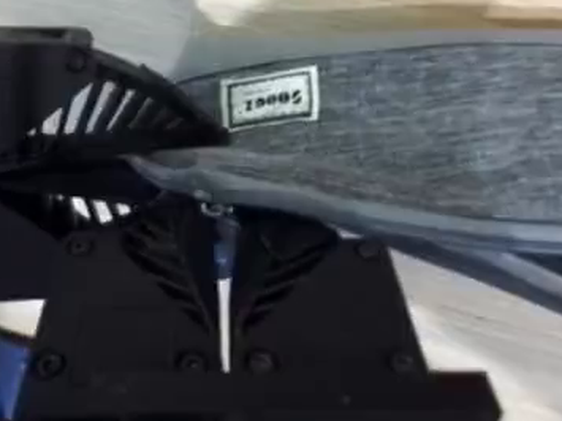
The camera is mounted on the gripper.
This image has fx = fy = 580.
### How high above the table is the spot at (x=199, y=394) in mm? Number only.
187

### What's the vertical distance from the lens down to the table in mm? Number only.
244

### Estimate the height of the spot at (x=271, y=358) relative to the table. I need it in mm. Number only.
174

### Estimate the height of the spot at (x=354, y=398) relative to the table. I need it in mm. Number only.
183

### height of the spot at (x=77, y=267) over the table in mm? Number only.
158

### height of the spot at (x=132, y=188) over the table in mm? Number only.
81

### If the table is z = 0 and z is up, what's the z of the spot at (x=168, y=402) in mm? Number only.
189

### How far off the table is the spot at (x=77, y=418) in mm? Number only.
193

